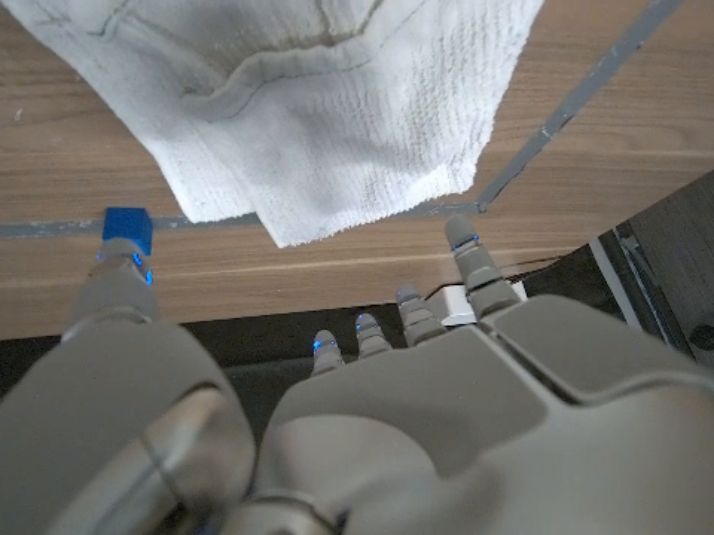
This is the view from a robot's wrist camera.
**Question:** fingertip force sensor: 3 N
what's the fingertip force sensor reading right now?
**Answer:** 3 N

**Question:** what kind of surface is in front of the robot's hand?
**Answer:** it's a brown wood-grain tabletop with strips of grey tape on it.

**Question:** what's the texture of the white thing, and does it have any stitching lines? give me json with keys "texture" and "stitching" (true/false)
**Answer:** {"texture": "ribbed", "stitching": true}

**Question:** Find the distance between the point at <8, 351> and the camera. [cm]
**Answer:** 40.1 centimeters.

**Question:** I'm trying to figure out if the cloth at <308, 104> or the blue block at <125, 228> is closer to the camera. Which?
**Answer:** The cloth.

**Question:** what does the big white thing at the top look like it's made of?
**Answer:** it looks like soft, woven fabric, like a towel.

